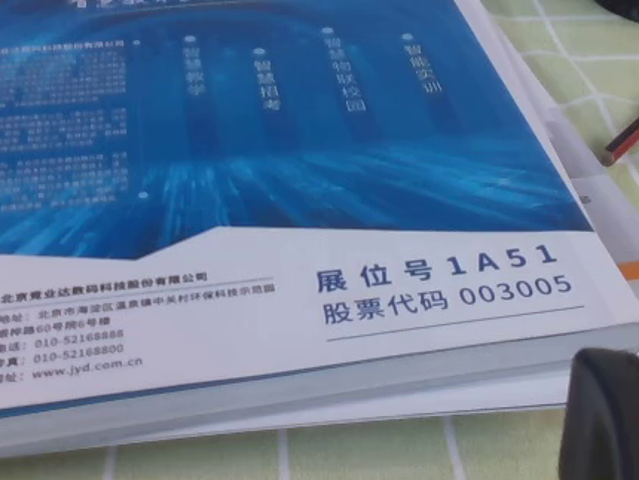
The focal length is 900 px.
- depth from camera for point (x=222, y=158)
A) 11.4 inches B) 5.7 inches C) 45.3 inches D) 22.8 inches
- A
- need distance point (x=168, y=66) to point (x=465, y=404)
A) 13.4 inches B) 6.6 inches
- B
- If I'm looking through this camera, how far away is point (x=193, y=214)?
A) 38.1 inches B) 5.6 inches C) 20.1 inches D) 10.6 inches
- D
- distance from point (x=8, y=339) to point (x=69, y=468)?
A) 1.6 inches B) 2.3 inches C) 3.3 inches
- A
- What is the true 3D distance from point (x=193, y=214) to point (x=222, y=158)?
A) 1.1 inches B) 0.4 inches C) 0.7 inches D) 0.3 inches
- A
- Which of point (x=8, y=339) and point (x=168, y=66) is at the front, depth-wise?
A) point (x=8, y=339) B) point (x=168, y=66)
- A
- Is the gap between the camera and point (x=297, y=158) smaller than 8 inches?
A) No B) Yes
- A
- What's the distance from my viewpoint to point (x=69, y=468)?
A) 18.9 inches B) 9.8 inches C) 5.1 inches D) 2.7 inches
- B
